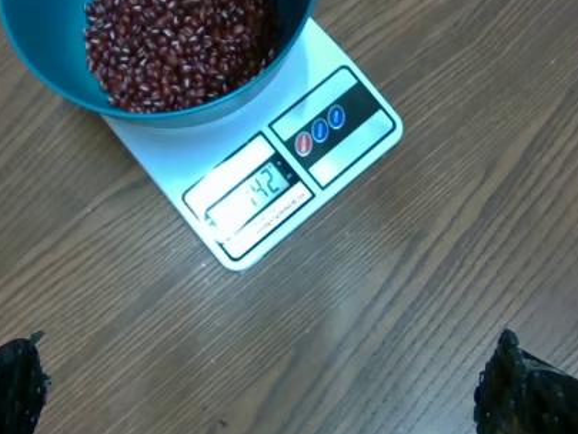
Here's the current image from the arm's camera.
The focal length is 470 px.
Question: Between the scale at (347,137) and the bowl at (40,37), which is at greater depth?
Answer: the scale

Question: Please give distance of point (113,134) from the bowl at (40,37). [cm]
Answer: about 8.5 cm

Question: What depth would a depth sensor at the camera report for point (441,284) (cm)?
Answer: about 30.8 cm

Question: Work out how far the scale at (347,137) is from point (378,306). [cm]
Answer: about 11.2 cm

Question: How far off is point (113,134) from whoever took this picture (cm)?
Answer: about 31.8 cm

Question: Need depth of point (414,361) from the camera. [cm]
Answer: about 30.0 cm

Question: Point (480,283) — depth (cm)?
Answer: about 30.9 cm

